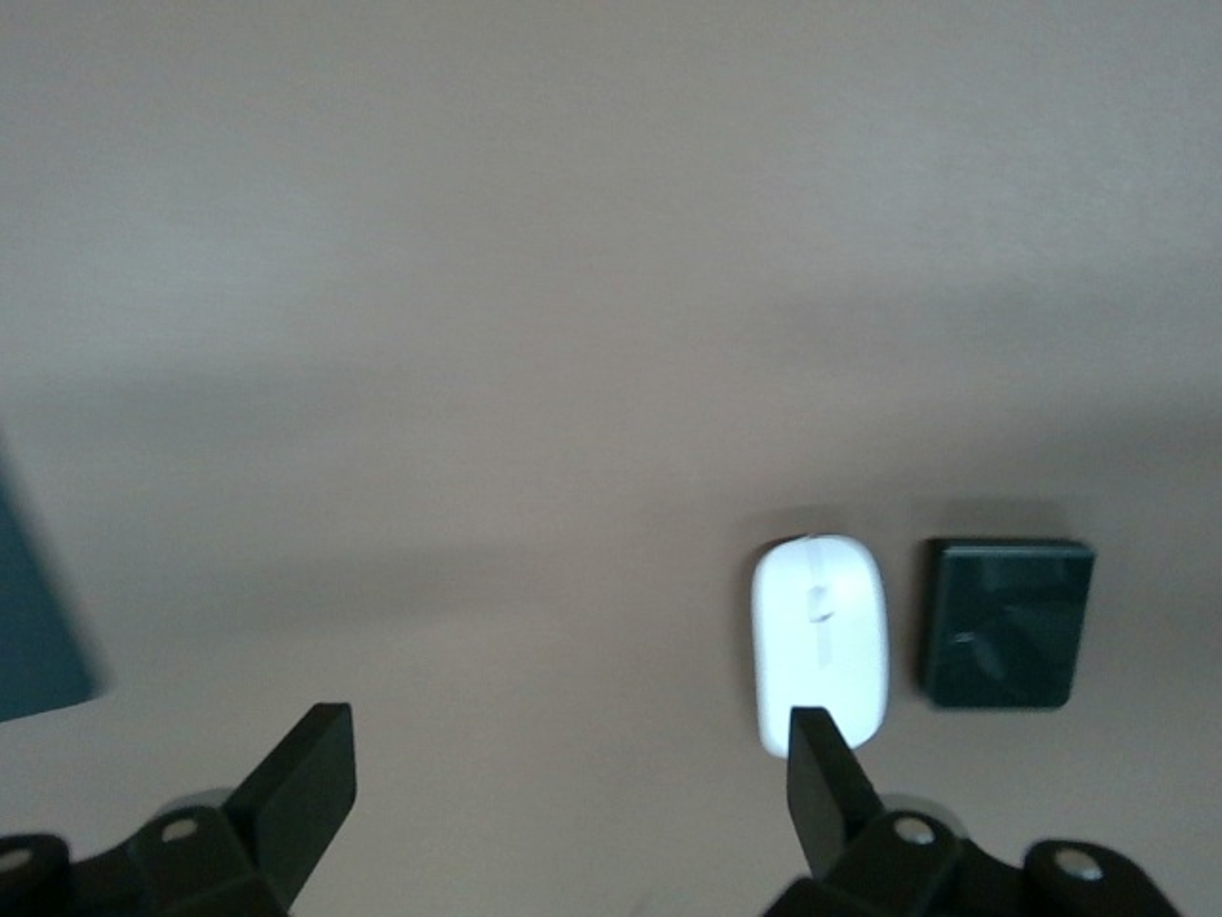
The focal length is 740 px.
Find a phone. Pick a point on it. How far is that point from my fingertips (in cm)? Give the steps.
Where the fingertips would meet: pixel (570, 746), depth ≈ 16.4 cm
Phone: pixel (1007, 623), depth ≈ 34.8 cm
Ahead = object depth - fingertip depth = 34.8 - 16.4 = 18.4 cm
Right of the fingertips ≈ 19.5 cm
Down from the fingertips ≈ 1.2 cm
Distance = √(ahead² + right² + down²) = √(18.4² + 19.5² + 1.2²) = 26.8 cm
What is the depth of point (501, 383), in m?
0.327
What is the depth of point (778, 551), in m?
0.337
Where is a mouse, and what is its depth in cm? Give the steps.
Pixel: (820, 640)
Opposite edges: (752, 649), (888, 641)
Size in the image = √((888 - 752)² + (649 - 641)²) = 136 px
True size ≈ 6.1 cm
Depth = focal length · true size / size in the image = 740 · 6.1 / 136 = 33.2 cm
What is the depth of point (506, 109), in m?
0.302
